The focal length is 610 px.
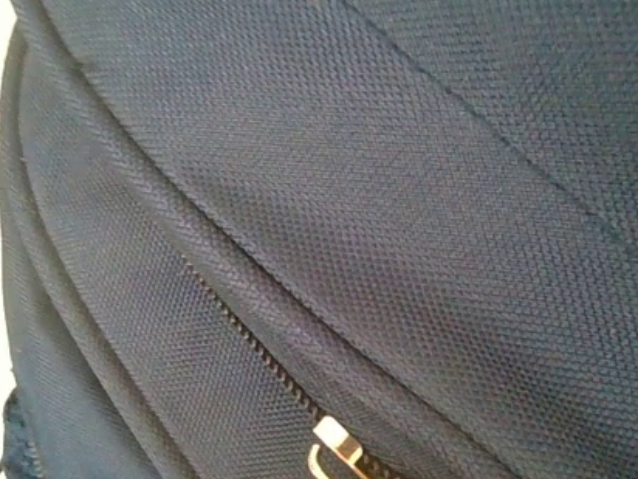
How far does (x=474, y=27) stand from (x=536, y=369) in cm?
3.7

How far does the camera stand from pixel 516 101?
0.065 m

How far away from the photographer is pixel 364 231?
73 millimetres

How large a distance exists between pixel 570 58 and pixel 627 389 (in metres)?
0.035

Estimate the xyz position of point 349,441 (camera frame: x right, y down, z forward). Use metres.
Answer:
(0.004, 0.025, 0.075)

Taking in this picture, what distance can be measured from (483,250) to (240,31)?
0.133ft

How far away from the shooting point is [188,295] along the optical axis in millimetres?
89

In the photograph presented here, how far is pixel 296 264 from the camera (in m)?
0.077

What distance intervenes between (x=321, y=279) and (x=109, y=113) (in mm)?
40

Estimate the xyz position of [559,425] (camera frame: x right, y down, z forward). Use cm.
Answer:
(2.6, 2.0, 6.4)

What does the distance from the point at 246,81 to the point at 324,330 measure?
0.107 ft

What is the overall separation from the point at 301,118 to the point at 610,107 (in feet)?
0.113

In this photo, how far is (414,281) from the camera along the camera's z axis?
0.232 ft

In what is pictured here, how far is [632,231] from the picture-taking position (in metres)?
0.061

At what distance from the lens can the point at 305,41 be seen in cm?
7.5

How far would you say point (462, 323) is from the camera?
0.225 ft

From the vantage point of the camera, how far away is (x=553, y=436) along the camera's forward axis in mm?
65

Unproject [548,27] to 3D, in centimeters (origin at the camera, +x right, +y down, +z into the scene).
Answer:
(2.4, -2.2, 6.4)
